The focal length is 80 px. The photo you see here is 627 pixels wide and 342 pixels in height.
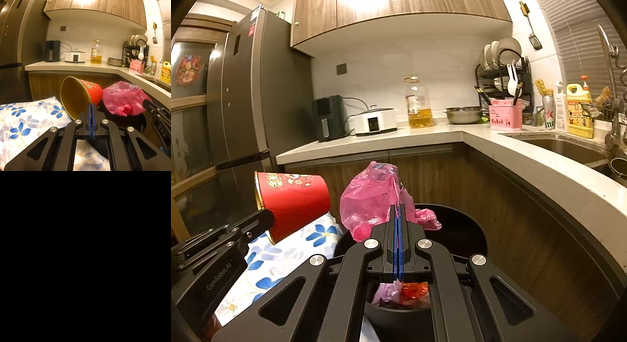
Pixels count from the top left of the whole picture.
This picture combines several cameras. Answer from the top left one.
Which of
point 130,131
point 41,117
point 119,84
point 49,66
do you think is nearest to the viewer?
point 130,131

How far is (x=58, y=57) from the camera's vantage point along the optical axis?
104.0 centimetres

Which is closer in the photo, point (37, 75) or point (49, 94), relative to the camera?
point (37, 75)

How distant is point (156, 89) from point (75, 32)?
1292 mm

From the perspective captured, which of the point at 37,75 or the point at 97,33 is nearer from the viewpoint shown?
the point at 37,75

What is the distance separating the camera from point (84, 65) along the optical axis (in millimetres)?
774

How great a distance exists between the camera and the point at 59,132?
0.070 m

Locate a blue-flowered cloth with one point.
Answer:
(19, 118)

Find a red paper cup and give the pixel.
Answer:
(79, 94)

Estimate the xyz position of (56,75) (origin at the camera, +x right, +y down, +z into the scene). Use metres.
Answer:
(-0.285, -0.096, 0.763)

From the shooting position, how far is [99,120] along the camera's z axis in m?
0.087

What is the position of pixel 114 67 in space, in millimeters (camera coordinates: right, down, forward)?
(369, -236, 963)

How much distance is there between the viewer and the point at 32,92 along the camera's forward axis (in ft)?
2.647

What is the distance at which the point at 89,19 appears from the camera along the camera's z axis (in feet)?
3.257

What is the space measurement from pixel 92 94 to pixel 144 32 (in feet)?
4.820

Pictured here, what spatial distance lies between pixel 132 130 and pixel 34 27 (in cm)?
115.7

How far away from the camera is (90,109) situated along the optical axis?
110 mm

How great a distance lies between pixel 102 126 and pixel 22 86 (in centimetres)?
89.9

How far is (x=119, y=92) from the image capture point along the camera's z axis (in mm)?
185
